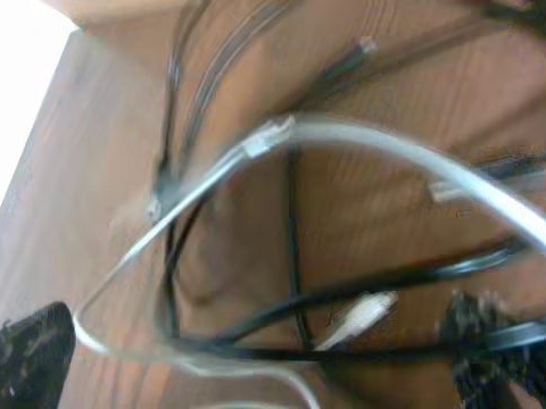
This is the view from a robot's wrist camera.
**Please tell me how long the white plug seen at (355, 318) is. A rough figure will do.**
Approx. 4cm

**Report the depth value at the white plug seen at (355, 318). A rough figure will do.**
Approx. 16cm

